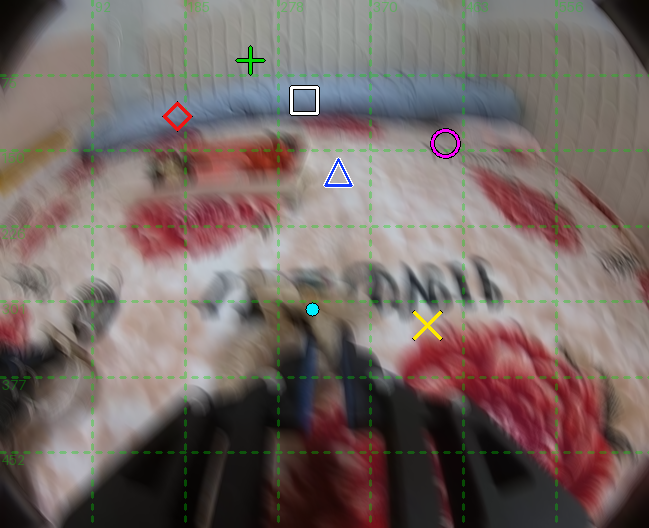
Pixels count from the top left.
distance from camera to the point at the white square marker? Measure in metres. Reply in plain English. The image puts the point at the white square marker at a depth of 0.722 m.
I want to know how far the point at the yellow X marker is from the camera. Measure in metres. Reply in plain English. The camera is separated from the point at the yellow X marker by 0.179 m.
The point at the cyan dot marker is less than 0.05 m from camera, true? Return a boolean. False
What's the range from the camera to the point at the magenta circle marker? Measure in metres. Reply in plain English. The z-distance from the camera to the point at the magenta circle marker is 0.617 m.
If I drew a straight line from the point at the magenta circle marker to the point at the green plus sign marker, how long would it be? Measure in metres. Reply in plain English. In the real scene, the point at the magenta circle marker and the point at the green plus sign marker are separated by 1.025 m, point to point.
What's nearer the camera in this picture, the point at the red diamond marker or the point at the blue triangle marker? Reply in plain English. Looking at the point at the red diamond marker and the point at the blue triangle marker, the camera sits closer to the point at the blue triangle marker.
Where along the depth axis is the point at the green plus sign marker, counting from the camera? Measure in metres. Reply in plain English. From the viewpoint of this photo, the point at the green plus sign marker is 0.890 m away.
